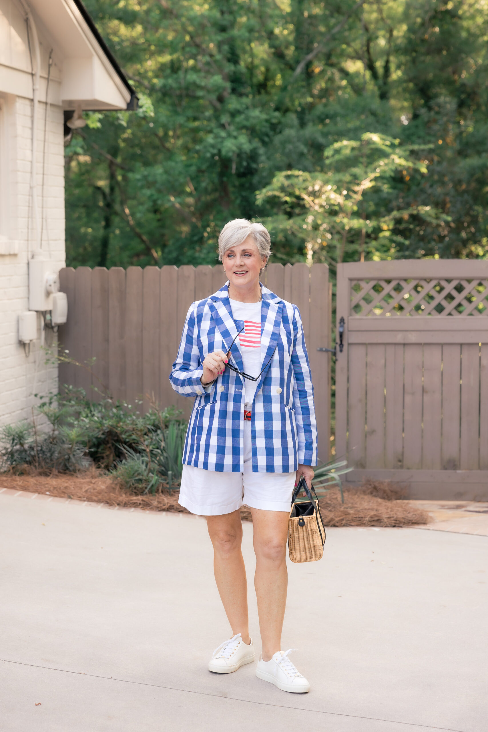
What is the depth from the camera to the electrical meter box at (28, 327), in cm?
657.8
